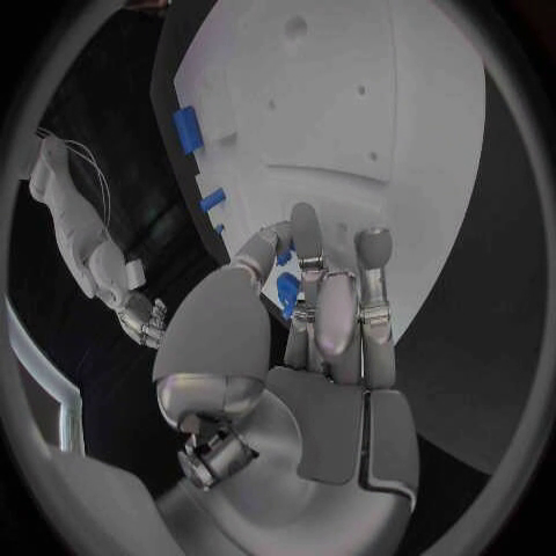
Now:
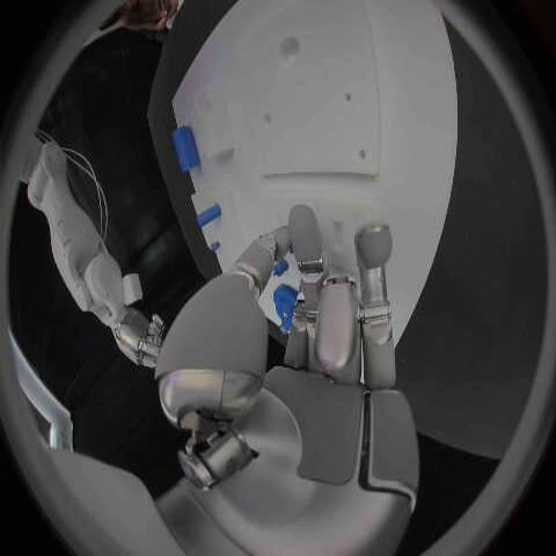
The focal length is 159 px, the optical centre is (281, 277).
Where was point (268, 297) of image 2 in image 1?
[271, 284]
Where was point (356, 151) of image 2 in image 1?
[366, 152]
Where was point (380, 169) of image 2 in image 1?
[391, 174]
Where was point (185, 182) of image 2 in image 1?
[190, 163]
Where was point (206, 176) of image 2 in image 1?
[210, 159]
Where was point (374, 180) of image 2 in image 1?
[385, 184]
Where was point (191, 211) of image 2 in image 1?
[196, 192]
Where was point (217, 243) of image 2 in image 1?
[222, 226]
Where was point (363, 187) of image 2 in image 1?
[371, 189]
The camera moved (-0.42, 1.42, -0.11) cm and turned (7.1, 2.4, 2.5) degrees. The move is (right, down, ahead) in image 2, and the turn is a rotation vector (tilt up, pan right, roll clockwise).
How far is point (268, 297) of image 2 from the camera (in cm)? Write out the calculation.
Same point in image 1: (271, 284)
Lens distortion: small
Without the rotation = (271, 284) rotated by (-7.1, -2.4, -2.5) degrees = (265, 305)
Parallax in y = 305 - 297 = 8 px, too small to triangulate
Estimated depth: about 27.5 cm
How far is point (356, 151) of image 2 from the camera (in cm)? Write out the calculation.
Same point in image 1: (366, 152)
Lens distortion: too large to triangulate
Estimated depth: about 8.4 cm
